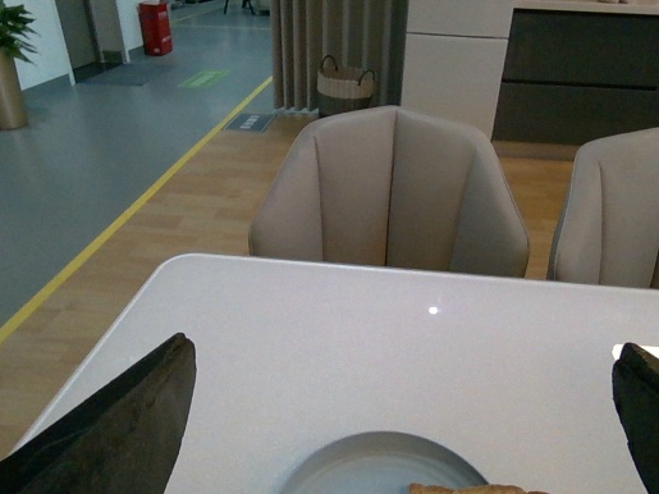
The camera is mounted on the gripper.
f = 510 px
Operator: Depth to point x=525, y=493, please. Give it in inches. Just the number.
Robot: 15.8
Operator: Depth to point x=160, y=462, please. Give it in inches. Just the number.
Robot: 3.5
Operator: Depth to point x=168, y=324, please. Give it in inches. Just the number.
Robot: 26.7
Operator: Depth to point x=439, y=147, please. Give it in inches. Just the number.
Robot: 35.4
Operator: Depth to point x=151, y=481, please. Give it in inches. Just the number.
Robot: 3.4
